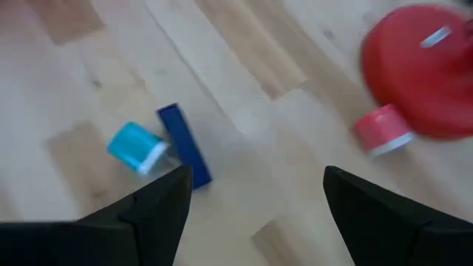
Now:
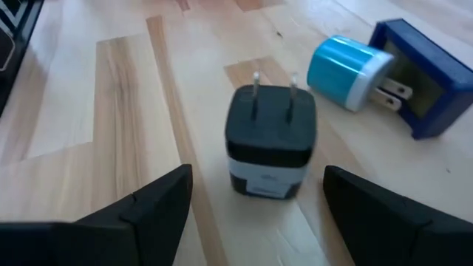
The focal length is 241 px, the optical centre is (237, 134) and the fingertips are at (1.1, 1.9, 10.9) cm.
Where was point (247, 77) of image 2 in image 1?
[67, 152]
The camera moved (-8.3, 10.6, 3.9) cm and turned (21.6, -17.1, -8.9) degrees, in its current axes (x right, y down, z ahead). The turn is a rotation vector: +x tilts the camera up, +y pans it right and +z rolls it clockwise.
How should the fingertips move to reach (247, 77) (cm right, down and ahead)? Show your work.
Match in image 1: (67, 152)
Lens distortion: small
With the camera's turn undone = (67, 152) rotated by (-21.6, 17.1, 8.9) degrees = (143, 220)
Shift in y = 220 - 77 = 143 px
Pixels from centre = 220 - 134 = 86 px
Depth = (focal length * move down - pixels from centre * move ahead) / shift = (241 * 10.6 - 86 * 3.9) / 143 = (2554.6 - 335.4) / 143 = 2219.2 / 143 = 15.5 cm
Right of the camera = (x - centre x) * depth / focal length = (247 - 237) * 15.5 / 241 = 0.6 cm
Down from the camera = (y - centre y) * depth / focal length = (77 - 134) * 15.5 / 241 = -3.7 cm
Offset = (right, down, depth) - fingertips = (0.6, -3.7, 15.5) - (1.1, 1.9, 10.9) = (-0.5, -5.6, 4.6) cm
Between the fingers? no
